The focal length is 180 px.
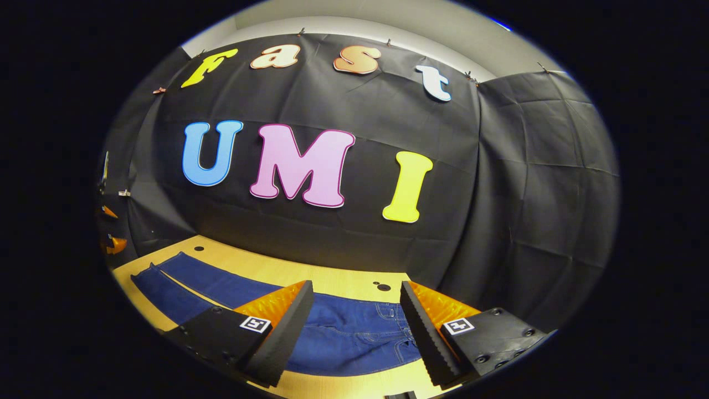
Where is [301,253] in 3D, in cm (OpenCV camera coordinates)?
(-22.7, 23.6, 69.4)

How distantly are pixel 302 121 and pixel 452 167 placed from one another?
0.68 metres

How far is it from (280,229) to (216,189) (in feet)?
1.15

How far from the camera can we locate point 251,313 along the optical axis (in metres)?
0.07

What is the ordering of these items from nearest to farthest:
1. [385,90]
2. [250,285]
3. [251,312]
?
[251,312]
[250,285]
[385,90]

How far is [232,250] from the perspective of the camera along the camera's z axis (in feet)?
2.13

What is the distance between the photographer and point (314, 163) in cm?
60.4

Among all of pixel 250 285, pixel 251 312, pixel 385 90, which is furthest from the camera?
pixel 385 90

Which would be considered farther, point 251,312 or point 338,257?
point 338,257

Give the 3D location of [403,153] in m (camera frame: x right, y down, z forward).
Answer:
(0.184, -0.218, 0.639)

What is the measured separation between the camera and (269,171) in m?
0.59

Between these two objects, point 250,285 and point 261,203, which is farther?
point 261,203

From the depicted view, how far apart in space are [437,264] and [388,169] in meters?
0.60

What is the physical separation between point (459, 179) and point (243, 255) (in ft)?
3.52

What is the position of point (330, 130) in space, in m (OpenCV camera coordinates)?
(-0.089, -0.302, 0.589)

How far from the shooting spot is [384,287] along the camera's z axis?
2.065ft

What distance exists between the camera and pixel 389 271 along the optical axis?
2.512ft

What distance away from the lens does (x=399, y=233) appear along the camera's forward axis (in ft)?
2.35

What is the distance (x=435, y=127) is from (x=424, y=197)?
0.37m

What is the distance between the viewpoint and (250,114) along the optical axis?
0.54 metres

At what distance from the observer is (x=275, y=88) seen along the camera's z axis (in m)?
0.54

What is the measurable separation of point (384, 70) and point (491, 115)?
687mm

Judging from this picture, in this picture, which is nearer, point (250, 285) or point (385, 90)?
point (250, 285)
